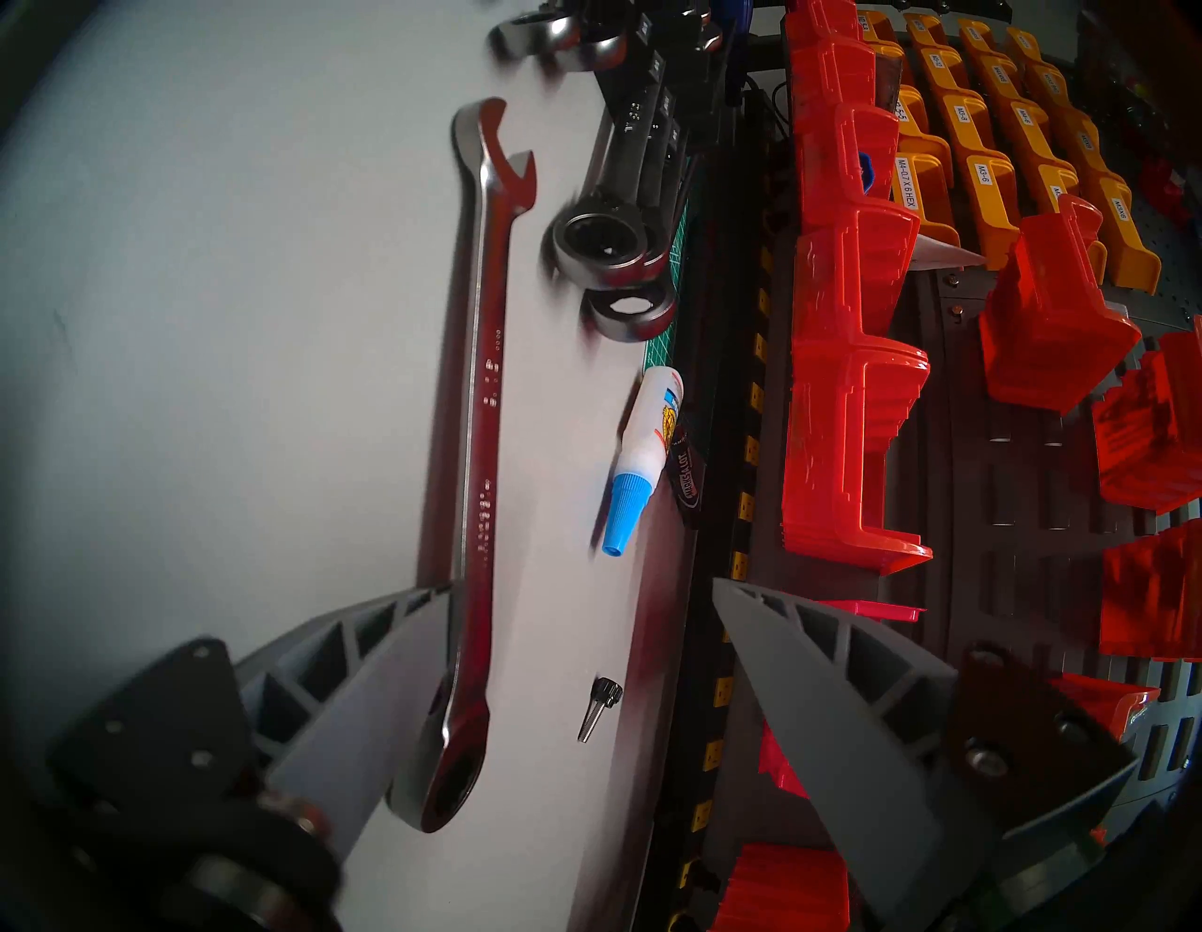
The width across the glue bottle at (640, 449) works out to 2.4 cm.
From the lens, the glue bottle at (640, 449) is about 21.9 cm away.
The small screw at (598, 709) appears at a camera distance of 21.9 cm.
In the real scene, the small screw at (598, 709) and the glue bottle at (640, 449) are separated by 13.0 cm, point to point.
